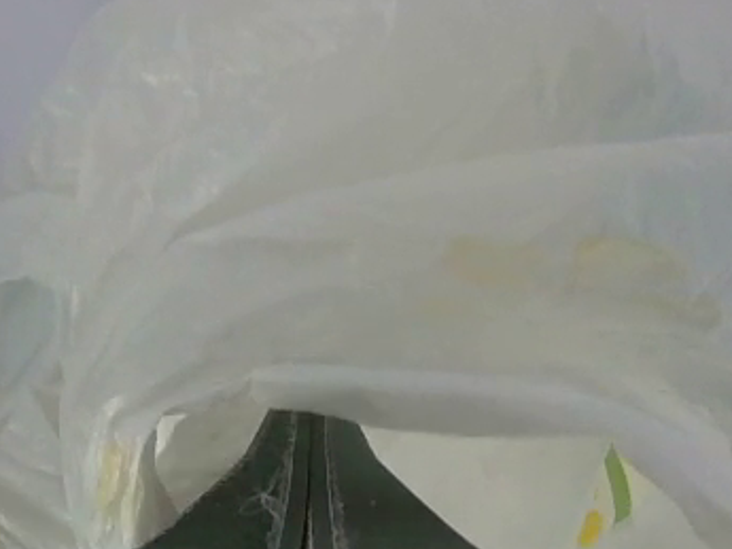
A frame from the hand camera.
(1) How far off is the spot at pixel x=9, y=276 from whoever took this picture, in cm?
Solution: about 14.5 cm
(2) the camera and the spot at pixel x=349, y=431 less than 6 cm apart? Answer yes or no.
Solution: no
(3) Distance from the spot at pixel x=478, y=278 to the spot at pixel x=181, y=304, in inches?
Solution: about 2.3 in
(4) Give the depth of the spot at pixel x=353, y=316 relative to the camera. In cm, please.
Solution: about 14.8 cm
